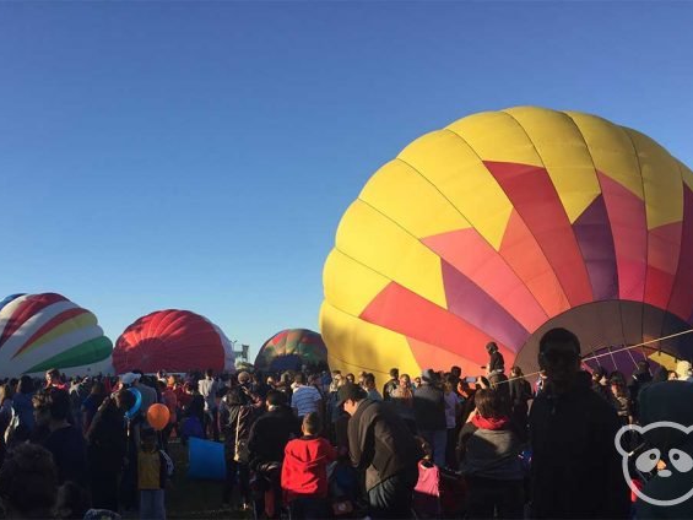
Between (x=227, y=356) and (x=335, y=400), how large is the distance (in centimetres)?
1988

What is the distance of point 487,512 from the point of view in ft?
14.6

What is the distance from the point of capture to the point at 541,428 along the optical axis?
2562 mm

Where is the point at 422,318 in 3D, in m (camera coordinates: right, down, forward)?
(1.14, 0.87, 9.59)

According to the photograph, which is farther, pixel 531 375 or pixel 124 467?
pixel 531 375

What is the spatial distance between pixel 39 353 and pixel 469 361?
18624 millimetres

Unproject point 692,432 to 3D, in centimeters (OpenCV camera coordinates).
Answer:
(124, 62, 231)

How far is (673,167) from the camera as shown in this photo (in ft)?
33.1

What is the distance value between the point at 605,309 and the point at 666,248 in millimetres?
1427

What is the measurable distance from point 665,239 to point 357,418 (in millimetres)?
6446

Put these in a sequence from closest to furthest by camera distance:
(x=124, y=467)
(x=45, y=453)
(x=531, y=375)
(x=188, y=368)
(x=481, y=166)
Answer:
(x=45, y=453) < (x=124, y=467) < (x=531, y=375) < (x=481, y=166) < (x=188, y=368)

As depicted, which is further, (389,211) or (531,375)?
(389,211)

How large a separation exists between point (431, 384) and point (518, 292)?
2201 millimetres

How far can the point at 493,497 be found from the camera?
4449 mm

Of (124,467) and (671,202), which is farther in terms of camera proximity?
(671,202)

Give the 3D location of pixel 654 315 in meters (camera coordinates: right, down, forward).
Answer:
(4.14, 0.75, 8.66)

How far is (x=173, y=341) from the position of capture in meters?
25.0

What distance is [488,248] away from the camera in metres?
9.12

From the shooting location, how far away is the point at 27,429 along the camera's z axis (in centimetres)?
727

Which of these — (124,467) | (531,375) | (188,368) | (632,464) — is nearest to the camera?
(632,464)

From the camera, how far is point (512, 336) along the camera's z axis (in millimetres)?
8682

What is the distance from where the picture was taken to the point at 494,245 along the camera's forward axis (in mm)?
9086

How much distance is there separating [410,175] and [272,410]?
5.68 metres
